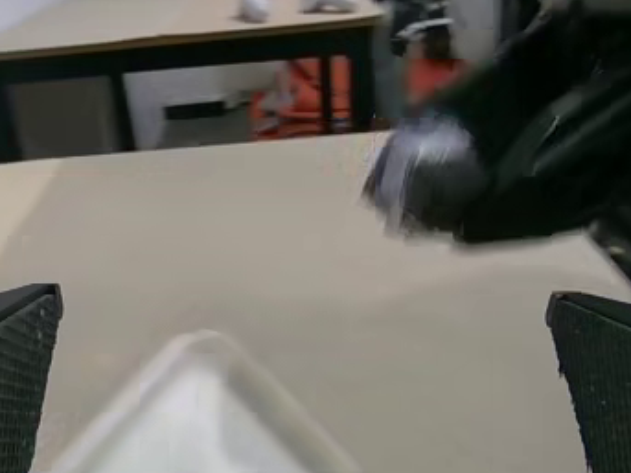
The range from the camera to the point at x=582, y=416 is 10 centimetres.
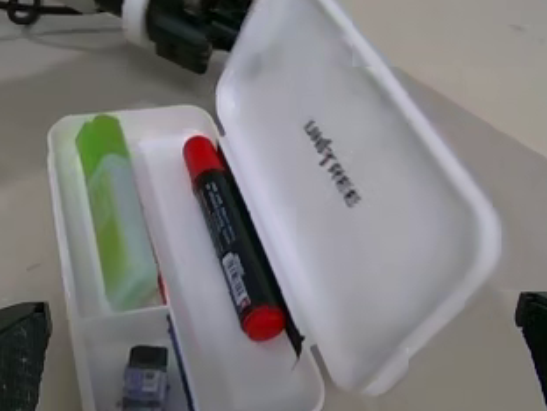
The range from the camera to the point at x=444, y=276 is 20 centimetres.
